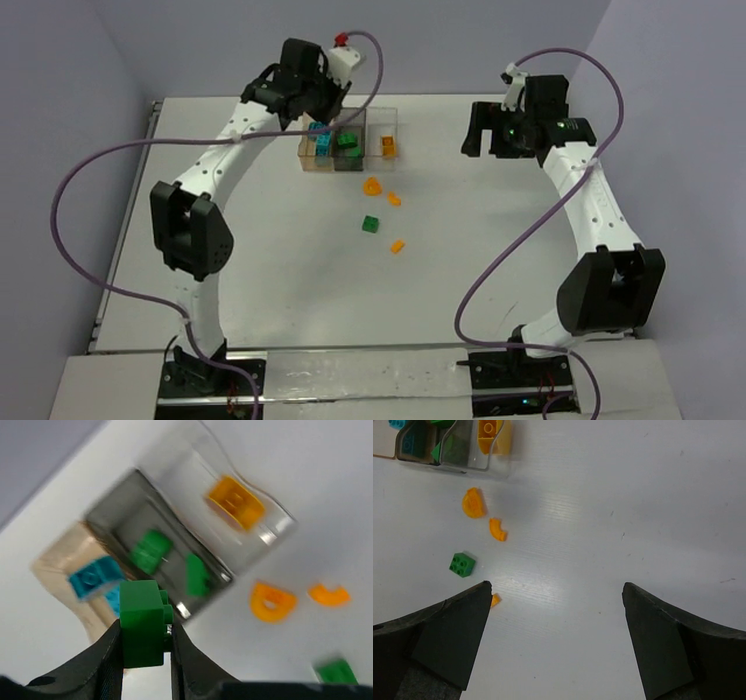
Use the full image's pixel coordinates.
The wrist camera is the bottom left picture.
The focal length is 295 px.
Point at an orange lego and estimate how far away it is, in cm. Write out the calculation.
Location: (236, 501)
Edge pixels: (226, 514), (248, 490)
Span in the image = sqrt((248 - 226)^2 + (514 - 490)^2) = 33 px
Physical span: about 3.3 cm
Distance from the camera = focal length * physical span / span in the image = 295 * 3.3 / 33 = 29.5 cm
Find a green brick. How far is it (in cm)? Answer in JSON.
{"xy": [145, 623], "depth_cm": 12.9}
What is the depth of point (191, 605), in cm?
36.3
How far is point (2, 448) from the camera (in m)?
0.31
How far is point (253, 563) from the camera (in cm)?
35.2
